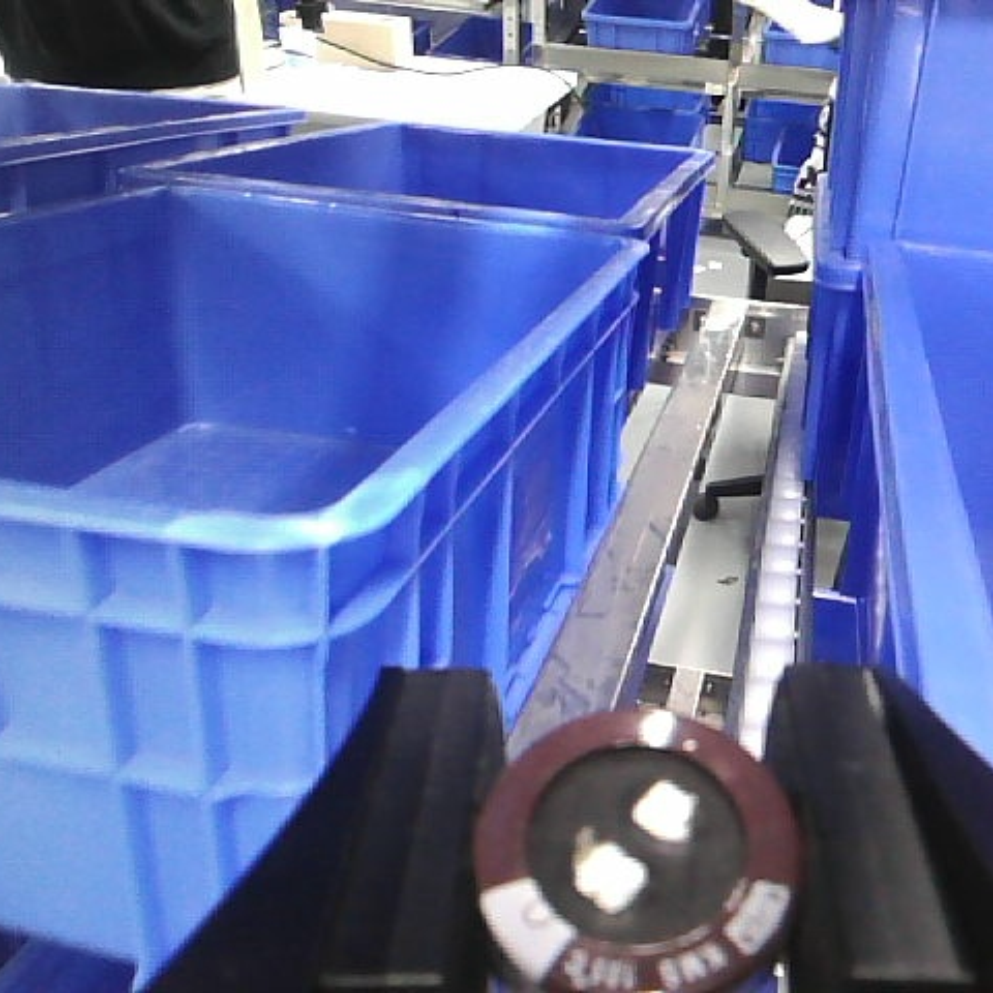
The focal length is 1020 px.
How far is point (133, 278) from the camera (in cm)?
60.1
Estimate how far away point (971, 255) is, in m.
0.553
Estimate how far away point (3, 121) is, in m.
1.039
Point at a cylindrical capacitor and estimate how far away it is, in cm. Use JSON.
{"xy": [636, 849], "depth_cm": 8.4}
